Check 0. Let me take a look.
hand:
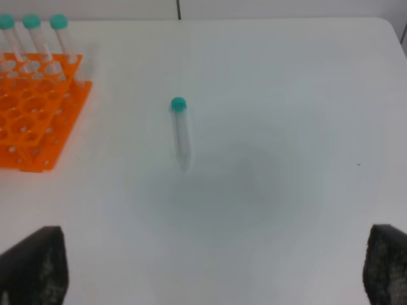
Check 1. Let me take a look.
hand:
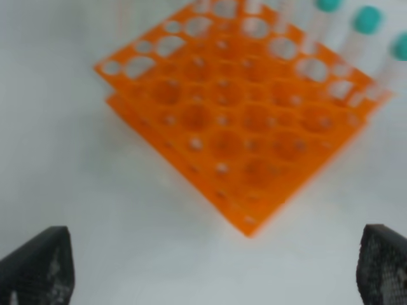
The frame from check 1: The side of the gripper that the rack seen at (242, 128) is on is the right.
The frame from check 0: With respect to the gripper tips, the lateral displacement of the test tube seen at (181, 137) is 0.021 metres left.
